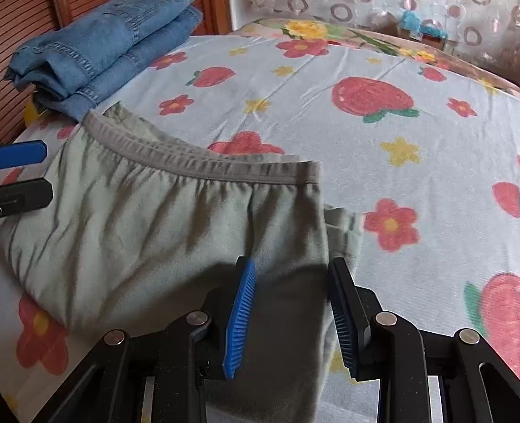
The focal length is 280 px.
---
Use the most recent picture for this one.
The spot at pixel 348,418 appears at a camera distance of 106 mm.
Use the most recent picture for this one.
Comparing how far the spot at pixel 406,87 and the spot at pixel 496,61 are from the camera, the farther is the spot at pixel 496,61.
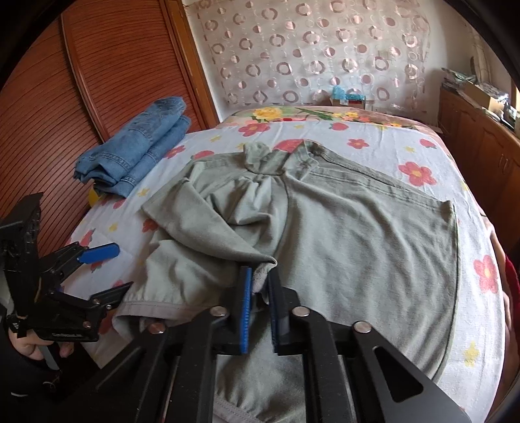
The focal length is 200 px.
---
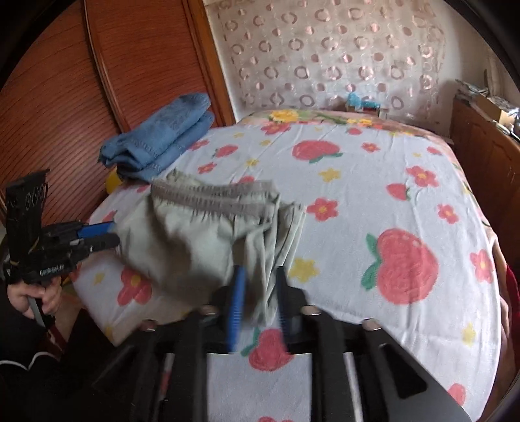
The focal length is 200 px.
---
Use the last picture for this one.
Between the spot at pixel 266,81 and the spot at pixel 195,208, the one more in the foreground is the spot at pixel 195,208.
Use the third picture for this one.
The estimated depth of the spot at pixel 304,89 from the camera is 1745 mm.
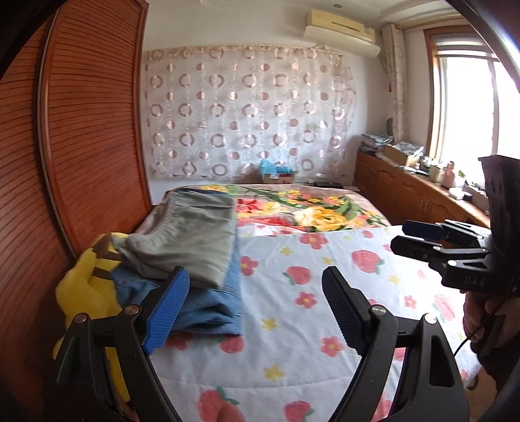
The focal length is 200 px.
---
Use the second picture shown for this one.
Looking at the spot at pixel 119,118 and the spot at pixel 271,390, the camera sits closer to the spot at pixel 271,390.
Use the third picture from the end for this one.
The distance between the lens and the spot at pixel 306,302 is 124 mm.
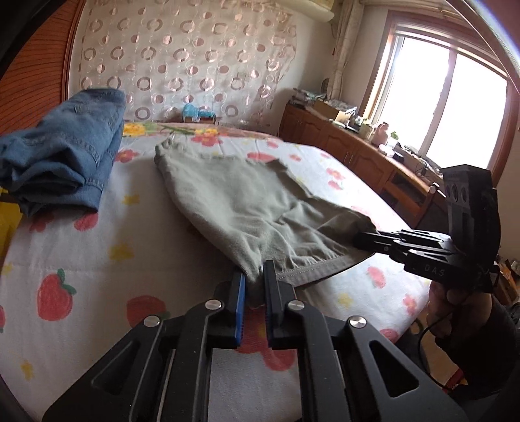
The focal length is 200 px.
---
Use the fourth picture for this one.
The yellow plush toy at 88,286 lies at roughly 344 mm from the camera.
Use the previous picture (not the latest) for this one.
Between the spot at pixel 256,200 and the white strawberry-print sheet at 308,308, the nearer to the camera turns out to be the white strawberry-print sheet at 308,308.
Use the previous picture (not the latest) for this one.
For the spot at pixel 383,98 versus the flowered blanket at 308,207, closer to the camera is the flowered blanket at 308,207.
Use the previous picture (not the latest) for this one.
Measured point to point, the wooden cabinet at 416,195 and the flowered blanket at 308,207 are 1035 mm apart.
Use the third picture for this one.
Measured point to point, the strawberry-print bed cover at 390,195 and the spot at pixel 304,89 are 2064 mm apart.
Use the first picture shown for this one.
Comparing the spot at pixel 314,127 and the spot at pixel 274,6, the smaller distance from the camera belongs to the spot at pixel 314,127.
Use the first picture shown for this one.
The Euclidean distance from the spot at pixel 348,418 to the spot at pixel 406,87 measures 304 mm.
